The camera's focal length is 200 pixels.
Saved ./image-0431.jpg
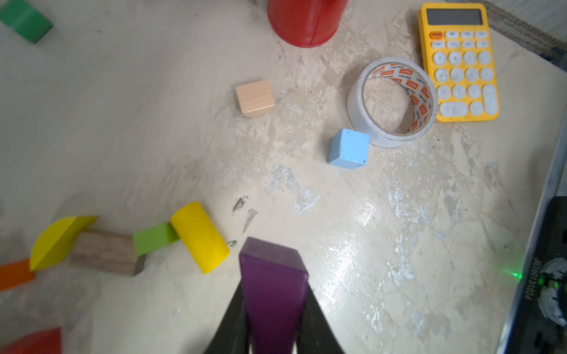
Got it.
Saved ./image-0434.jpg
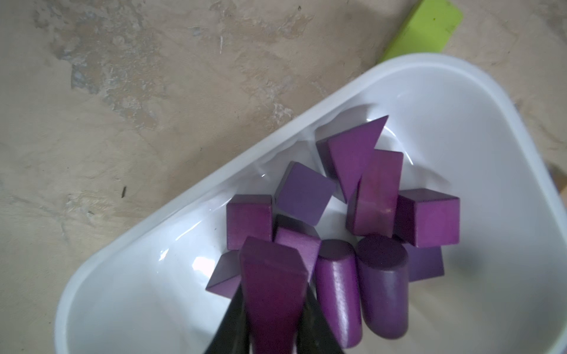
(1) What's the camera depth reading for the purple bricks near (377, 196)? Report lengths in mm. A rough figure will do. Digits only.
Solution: 139
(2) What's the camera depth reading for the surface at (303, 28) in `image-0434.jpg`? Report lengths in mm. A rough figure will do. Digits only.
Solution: 147
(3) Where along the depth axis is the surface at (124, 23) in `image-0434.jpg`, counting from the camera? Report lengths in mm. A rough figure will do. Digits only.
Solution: 147
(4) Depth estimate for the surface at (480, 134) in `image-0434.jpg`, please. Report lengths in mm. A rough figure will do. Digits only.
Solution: 99
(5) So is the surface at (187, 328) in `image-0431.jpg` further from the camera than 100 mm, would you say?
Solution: Yes
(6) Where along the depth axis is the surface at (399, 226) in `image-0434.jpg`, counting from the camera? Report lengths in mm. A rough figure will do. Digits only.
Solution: 138
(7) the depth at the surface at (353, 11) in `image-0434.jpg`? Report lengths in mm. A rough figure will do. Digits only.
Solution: 145
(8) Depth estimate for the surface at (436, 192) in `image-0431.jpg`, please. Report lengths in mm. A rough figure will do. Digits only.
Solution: 225
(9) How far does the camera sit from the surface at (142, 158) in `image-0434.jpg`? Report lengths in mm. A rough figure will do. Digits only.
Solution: 155
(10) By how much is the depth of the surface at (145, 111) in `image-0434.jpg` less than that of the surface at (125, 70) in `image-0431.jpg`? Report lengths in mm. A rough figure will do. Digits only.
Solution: 58
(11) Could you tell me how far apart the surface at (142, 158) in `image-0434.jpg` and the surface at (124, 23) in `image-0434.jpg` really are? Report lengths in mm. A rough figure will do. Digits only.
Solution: 95
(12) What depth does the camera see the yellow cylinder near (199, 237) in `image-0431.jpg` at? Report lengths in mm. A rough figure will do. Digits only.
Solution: 173
